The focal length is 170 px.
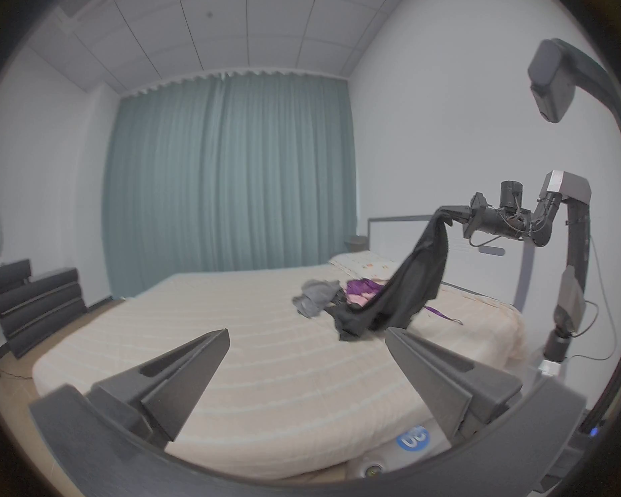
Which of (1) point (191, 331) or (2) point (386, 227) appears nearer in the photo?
(1) point (191, 331)

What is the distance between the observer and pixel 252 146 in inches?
67.27

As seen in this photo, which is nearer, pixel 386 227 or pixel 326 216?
pixel 386 227

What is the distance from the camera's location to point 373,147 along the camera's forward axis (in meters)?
1.589

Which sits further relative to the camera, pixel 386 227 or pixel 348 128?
pixel 348 128

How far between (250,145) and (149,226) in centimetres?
148.4

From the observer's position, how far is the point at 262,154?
5.734 feet

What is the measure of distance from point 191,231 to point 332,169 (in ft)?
5.784

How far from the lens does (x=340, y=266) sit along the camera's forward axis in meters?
1.537

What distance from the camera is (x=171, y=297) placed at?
0.865 metres

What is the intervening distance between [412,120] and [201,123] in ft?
7.060

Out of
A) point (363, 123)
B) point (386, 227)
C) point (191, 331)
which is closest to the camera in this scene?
point (191, 331)

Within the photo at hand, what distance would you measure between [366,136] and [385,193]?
74.7cm

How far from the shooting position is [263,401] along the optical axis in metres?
0.315

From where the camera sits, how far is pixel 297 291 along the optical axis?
3.414ft

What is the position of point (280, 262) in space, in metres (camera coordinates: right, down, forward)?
(-0.342, 0.159, 1.939)

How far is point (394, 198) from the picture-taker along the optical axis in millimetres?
1397

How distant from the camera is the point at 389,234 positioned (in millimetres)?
1464

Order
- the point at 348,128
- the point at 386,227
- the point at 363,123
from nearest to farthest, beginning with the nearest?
1. the point at 386,227
2. the point at 363,123
3. the point at 348,128

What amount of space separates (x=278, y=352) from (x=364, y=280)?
54.1 centimetres

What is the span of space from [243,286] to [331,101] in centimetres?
241.5

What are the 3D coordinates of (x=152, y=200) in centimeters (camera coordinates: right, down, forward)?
(-178.6, -53.9, 149.0)

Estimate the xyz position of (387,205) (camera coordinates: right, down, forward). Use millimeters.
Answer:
(714, -397, 1509)
